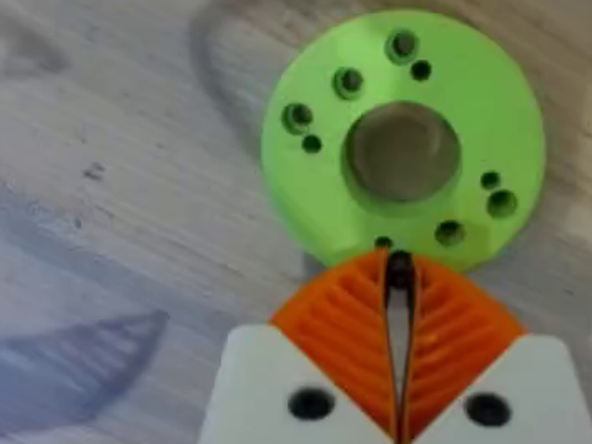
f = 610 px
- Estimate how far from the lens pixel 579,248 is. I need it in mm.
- 205 mm or so.
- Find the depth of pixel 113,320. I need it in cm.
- I'd estimate 24.7 cm.
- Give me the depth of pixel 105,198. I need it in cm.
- I'd say 22.9 cm.
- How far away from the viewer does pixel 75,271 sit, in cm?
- About 24.2 cm from the camera.
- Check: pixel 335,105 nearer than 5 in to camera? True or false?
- false
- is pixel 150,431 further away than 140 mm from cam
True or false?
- true
